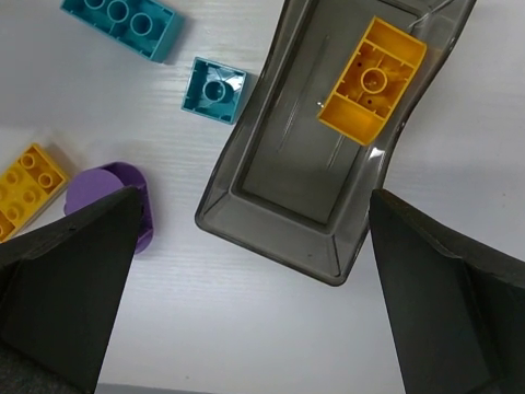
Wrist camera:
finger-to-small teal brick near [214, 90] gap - 11.7 cm
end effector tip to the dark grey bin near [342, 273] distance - 8.2 cm
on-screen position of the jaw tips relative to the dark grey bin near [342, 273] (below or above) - Above
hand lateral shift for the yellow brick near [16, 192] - Left 15.3 cm
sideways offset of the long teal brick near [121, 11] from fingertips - Left 8.3 cm
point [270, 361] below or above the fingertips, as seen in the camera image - Below
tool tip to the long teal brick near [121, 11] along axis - 14.2 cm
